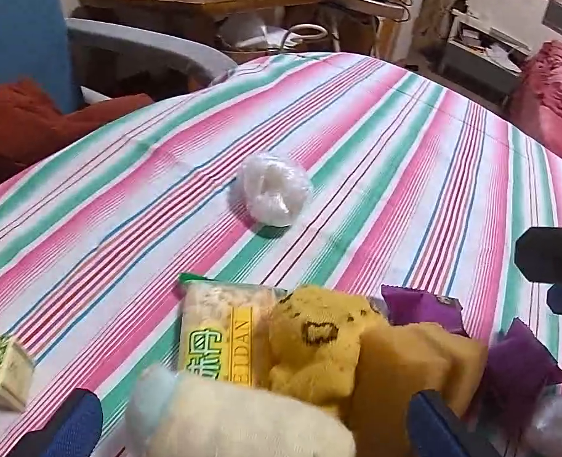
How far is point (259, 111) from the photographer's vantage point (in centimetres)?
37.9

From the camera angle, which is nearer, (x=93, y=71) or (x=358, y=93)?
(x=358, y=93)

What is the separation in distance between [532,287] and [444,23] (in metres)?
2.623

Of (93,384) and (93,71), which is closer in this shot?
(93,384)

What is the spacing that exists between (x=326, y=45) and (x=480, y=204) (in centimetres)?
146.5

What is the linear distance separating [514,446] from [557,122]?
3.408ft

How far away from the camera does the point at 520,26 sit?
1.923 meters

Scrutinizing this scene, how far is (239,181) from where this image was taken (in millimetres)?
272

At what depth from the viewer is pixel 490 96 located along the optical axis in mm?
2130

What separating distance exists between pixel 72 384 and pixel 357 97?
424 mm

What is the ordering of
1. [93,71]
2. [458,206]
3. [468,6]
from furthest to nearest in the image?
[468,6] → [93,71] → [458,206]

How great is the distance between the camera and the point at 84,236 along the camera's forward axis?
23.1 centimetres

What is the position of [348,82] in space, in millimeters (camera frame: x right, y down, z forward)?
(91, -197, 476)

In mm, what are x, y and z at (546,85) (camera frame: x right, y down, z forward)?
(969, -557, 1066)

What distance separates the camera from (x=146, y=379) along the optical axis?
4.23 inches

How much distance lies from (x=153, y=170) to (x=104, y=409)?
18.7 centimetres

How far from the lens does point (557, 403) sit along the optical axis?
0.156 meters

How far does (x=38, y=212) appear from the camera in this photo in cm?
24.1

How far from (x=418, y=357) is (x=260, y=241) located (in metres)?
0.147

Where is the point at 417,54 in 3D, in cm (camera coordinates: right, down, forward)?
(93.1, -120.6, 228.0)

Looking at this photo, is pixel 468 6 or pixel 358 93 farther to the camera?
pixel 468 6

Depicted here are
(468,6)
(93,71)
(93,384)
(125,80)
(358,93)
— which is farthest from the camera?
(468,6)

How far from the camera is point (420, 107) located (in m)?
0.463
